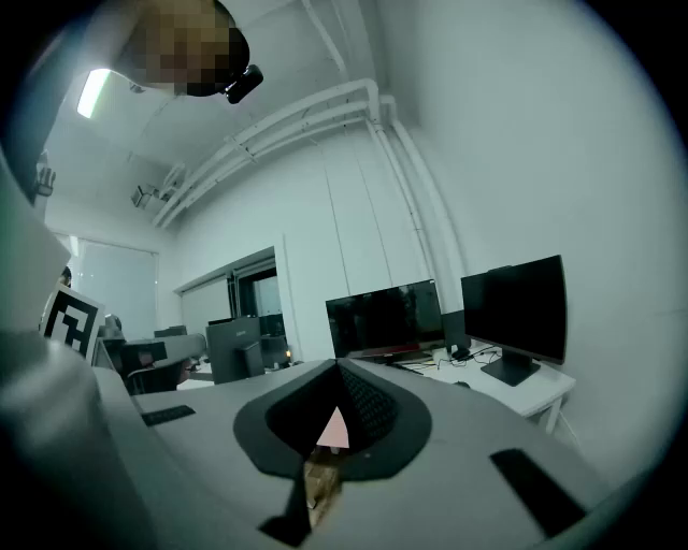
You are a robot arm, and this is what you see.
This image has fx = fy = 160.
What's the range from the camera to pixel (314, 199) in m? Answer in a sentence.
From the look of it, pixel (314, 199) is 1.32 meters from the camera.
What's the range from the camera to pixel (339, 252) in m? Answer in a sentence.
From the look of it, pixel (339, 252) is 1.21 meters from the camera.
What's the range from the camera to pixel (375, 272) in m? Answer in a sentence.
From the look of it, pixel (375, 272) is 1.12 meters from the camera.
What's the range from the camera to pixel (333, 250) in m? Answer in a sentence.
From the look of it, pixel (333, 250) is 1.22 meters from the camera.
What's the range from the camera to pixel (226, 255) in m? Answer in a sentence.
From the look of it, pixel (226, 255) is 1.54 meters from the camera.
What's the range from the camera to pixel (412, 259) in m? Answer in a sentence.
From the look of it, pixel (412, 259) is 1.06 meters from the camera.
